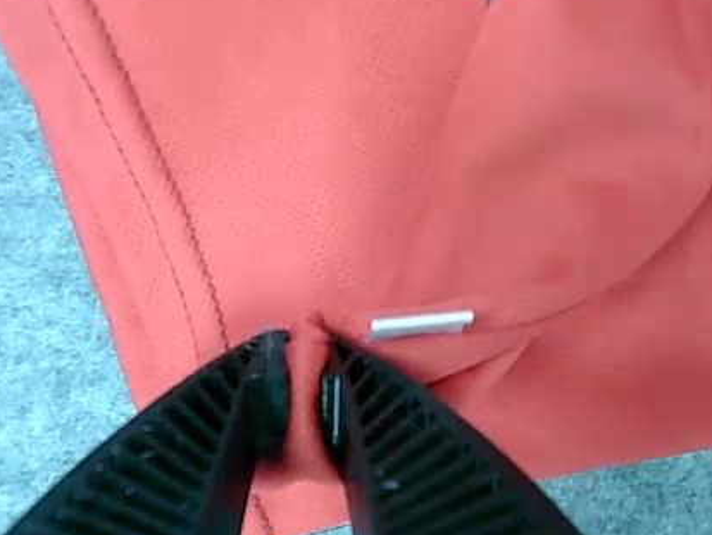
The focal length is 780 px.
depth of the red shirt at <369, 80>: 13.6 centimetres
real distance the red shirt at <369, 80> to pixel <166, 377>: 7.0 centimetres
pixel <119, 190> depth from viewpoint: 14.1 centimetres
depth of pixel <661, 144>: 13.2 centimetres
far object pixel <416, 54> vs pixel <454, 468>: pixel <416, 54>
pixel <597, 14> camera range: 12.5 centimetres
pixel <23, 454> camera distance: 17.6 centimetres
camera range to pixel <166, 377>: 15.4 centimetres
